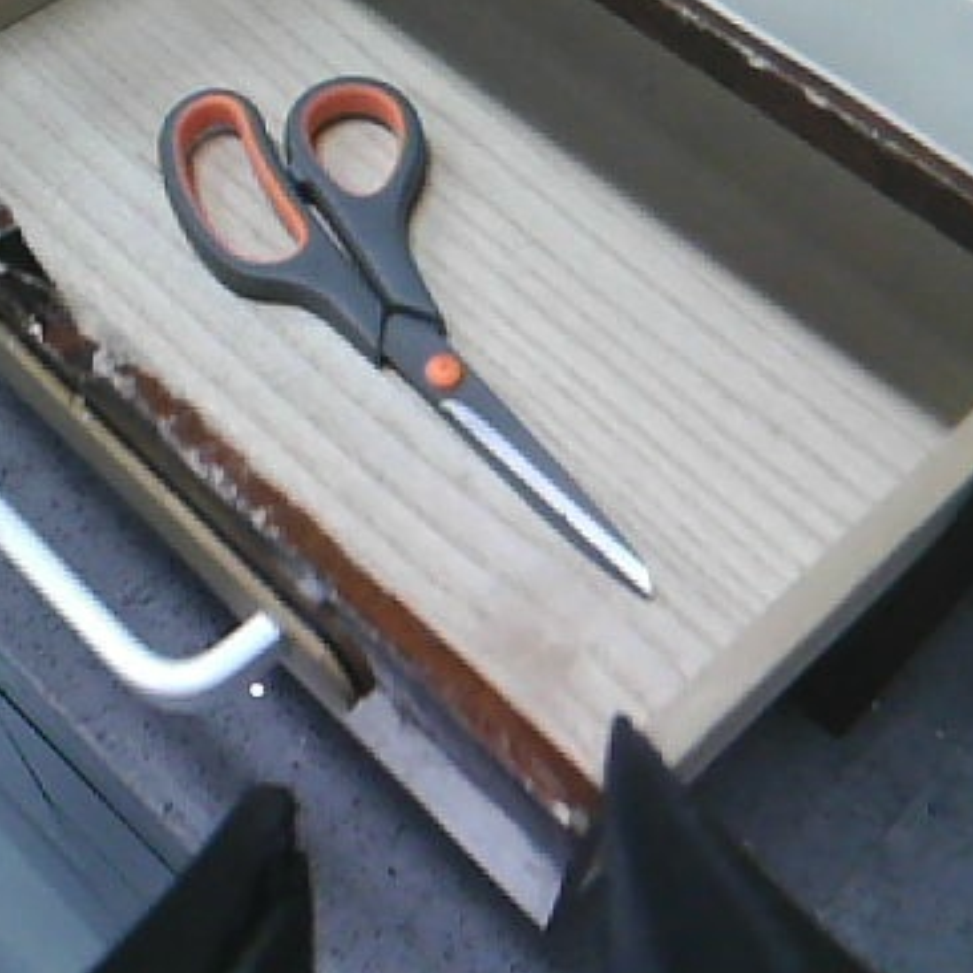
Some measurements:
### how far r the fingers from the scissors
I need it in mm. No need to be exact.
Approximately 258 mm.

### What's the remaining forward stroke to the drawer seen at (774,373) (mm)? No need to be exact.
Approximately 244 mm.

### Is the drawer leftwards compared to the claw? Answer yes or no.
No.

